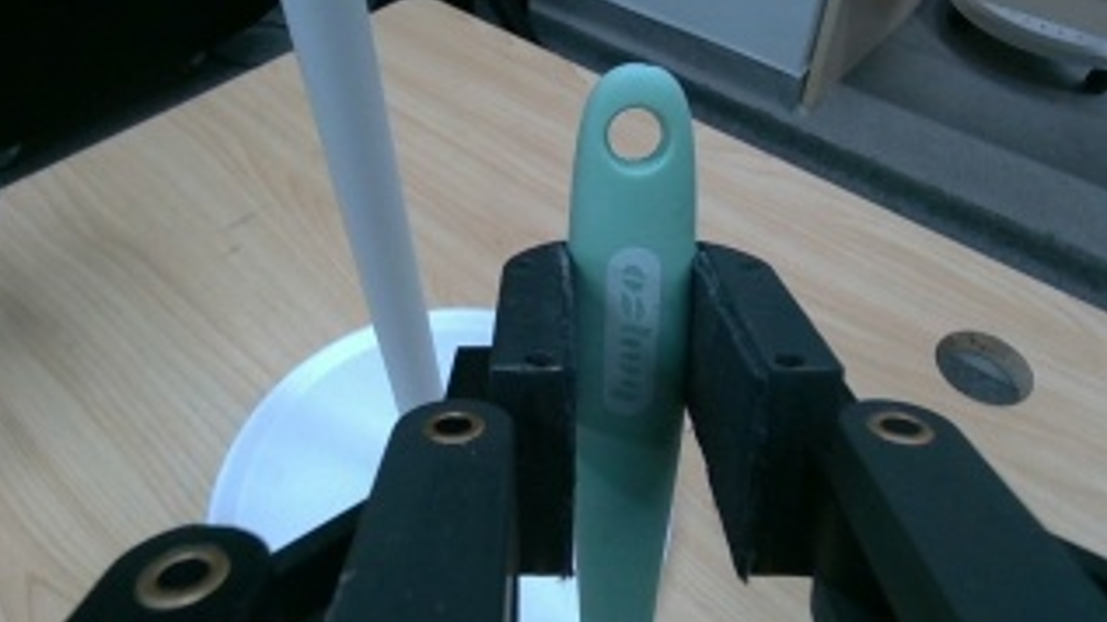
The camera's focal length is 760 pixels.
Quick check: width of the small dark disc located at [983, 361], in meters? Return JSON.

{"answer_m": 0.047}

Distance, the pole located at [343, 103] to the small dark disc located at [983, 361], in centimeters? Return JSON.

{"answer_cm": 37.0}

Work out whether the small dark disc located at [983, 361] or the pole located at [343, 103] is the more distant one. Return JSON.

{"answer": "small dark disc"}

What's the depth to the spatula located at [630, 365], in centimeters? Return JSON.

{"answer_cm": 10.7}

